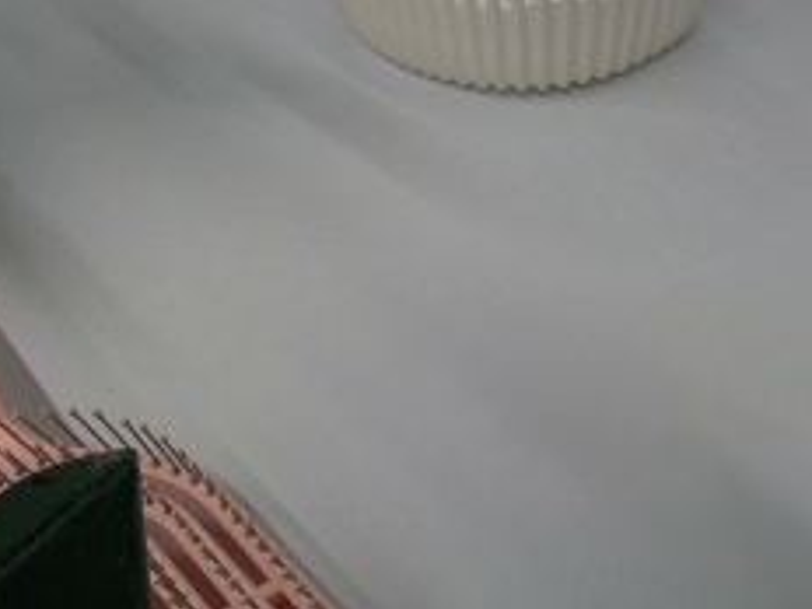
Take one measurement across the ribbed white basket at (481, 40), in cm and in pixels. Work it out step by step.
Real span ≈ 10.7 cm
Edges: (369, 43), (670, 43)
Span in pixels = 670 − 369 = 301 px
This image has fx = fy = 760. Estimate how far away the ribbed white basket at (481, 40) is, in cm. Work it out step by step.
Distance from the camera = focal length × real span ÷ span in pixels = 760 × 10.7 ÷ 301 = 27.0 cm
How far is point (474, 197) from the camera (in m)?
0.235
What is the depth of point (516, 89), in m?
0.262
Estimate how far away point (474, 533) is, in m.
0.170
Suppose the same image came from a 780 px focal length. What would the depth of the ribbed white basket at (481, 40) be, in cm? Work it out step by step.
Distance from the camera = focal length × real span ÷ span in pixels = 780 × 10.7 ÷ 301 = 27.7 cm
